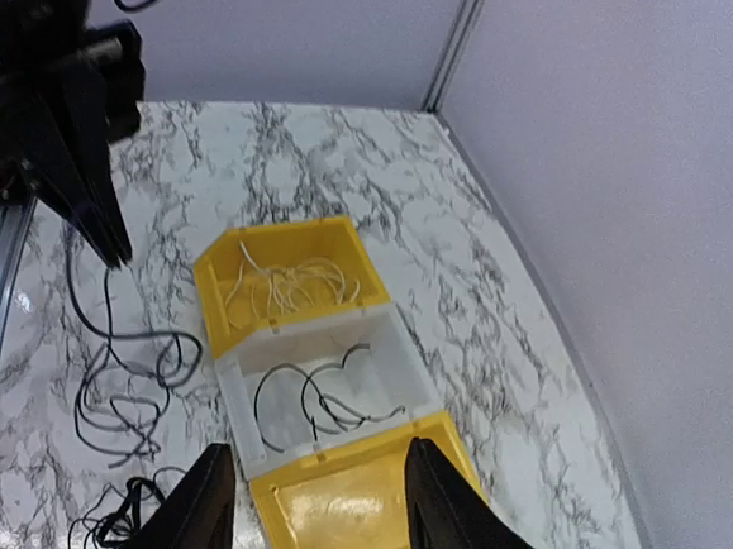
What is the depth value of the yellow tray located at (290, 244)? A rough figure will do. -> around 489 millimetres
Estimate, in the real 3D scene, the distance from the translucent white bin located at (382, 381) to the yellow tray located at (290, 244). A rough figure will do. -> around 181 millimetres
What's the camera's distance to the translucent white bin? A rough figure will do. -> around 445 millimetres
